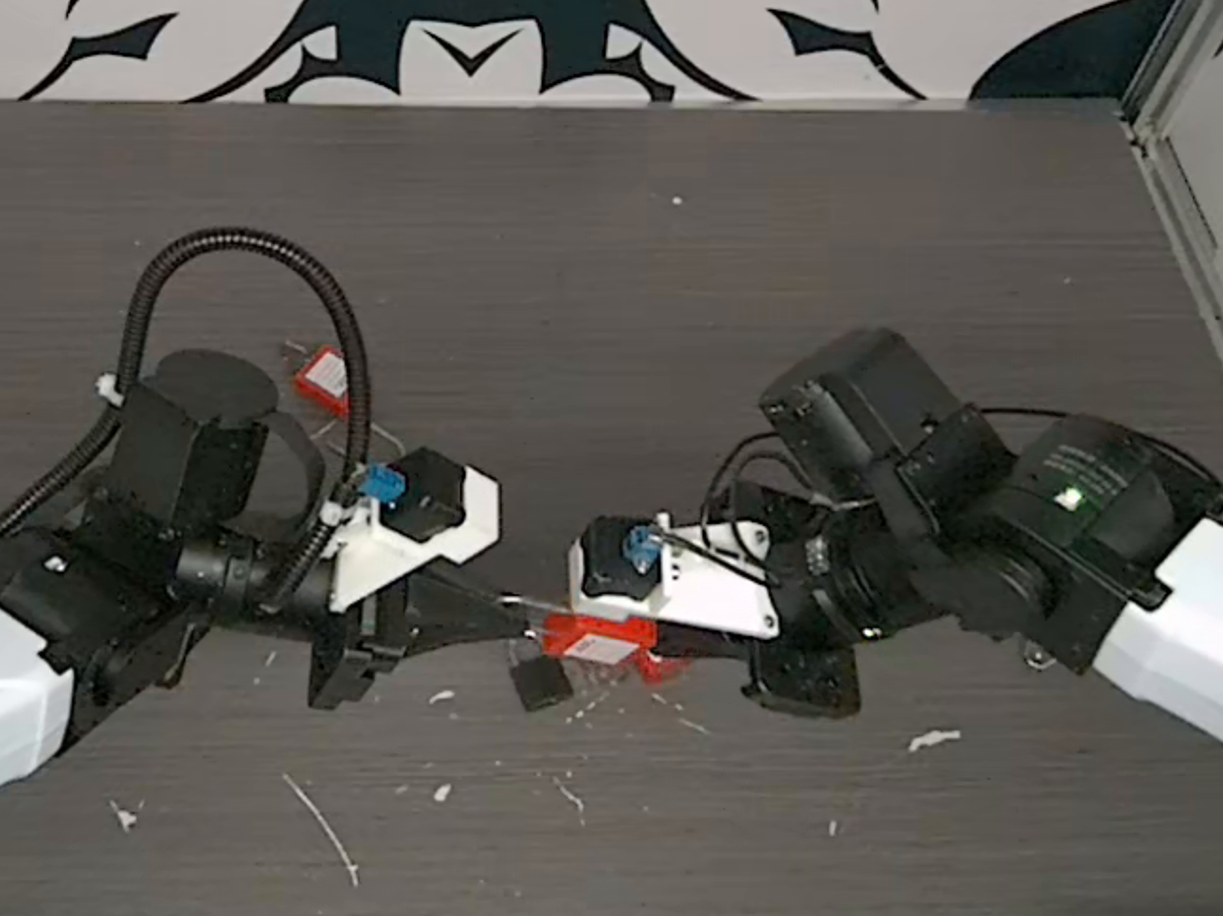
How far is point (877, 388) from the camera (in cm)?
57.9
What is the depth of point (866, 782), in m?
0.874
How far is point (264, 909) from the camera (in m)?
0.830
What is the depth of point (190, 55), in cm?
124.8
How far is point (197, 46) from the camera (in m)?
1.236
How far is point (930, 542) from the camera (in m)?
0.564
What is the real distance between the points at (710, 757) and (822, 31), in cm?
64.8
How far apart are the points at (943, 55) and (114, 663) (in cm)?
94.8
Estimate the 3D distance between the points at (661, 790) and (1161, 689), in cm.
42.6
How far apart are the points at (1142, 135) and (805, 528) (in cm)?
82.5
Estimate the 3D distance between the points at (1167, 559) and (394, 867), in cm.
50.8
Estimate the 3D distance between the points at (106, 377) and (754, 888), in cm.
50.2
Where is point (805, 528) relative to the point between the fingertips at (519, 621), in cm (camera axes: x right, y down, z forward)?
12.5, -5.9, -6.7
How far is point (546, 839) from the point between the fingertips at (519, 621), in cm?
21.9
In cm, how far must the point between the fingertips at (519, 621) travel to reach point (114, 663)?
22.0
